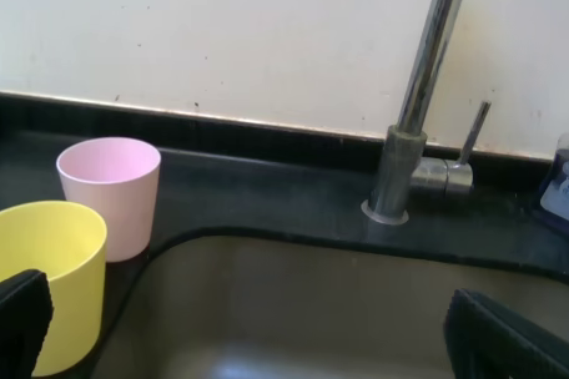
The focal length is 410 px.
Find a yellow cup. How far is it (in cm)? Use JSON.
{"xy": [43, 235], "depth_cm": 27.1}
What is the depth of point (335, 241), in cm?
40.3
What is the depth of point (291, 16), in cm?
48.5
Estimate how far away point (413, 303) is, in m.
0.416
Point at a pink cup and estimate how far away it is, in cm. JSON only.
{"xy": [109, 166], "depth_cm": 36.5}
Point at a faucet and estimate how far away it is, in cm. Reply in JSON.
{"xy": [408, 171], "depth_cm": 41.6}
